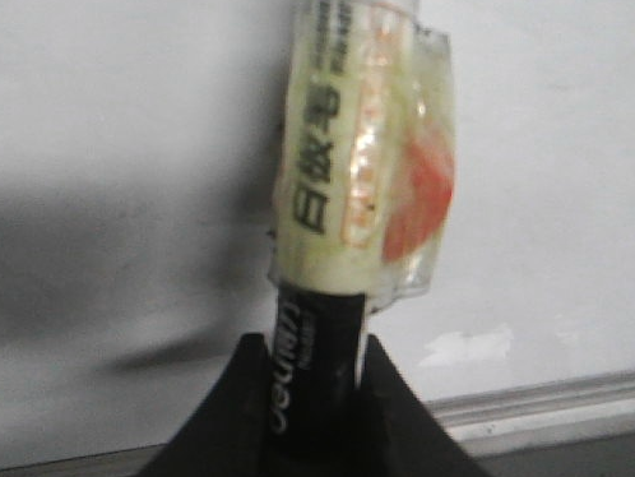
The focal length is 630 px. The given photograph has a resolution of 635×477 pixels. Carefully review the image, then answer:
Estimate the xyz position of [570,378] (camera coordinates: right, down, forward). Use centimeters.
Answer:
(6.9, 3.8, 17.7)

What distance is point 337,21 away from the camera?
81 millimetres

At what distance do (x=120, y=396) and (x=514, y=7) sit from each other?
0.396 feet

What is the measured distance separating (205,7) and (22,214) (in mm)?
54

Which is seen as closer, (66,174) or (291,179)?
(291,179)

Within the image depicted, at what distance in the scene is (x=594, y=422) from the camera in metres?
0.18

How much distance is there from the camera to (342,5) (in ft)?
0.26

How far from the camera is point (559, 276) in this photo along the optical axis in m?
0.16

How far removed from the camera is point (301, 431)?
0.10 meters

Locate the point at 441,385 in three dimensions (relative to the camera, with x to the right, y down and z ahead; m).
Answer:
(0.033, 0.039, 0.171)

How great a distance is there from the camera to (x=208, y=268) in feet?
0.45

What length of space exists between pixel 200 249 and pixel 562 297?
92 mm

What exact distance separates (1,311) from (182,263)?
0.127 feet

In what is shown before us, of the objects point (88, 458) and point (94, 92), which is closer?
point (94, 92)

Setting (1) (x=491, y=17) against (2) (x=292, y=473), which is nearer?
(2) (x=292, y=473)

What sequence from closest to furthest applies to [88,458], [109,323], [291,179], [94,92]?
[291,179] → [94,92] → [109,323] → [88,458]

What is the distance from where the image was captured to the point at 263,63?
114 mm

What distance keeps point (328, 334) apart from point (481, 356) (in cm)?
8.8

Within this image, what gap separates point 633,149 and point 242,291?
0.09m

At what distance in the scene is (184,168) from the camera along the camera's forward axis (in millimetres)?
123

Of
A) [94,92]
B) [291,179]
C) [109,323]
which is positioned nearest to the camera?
[291,179]

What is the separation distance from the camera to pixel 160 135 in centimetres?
11.8

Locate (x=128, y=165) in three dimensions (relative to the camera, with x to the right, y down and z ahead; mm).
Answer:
(-37, -14, 120)
